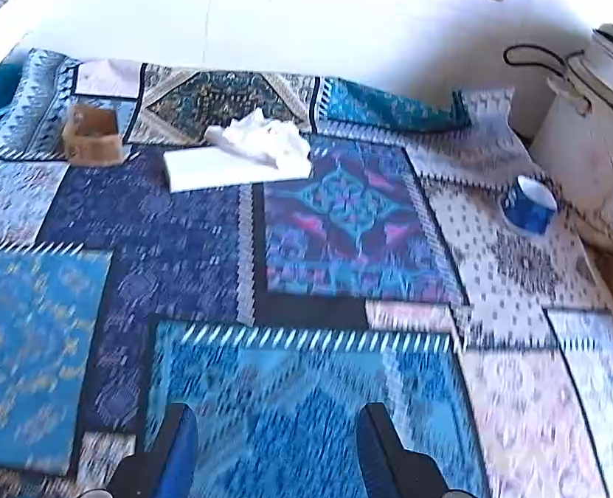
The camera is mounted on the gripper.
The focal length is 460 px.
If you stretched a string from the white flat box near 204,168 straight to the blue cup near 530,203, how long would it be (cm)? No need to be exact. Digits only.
39
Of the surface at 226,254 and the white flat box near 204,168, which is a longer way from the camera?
white flat box near 204,168
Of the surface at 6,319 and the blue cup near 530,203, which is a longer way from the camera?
blue cup near 530,203
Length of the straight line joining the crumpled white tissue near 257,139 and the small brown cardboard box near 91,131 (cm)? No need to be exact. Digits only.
20
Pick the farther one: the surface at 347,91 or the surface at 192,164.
surface at 347,91
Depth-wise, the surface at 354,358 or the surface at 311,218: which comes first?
surface at 354,358
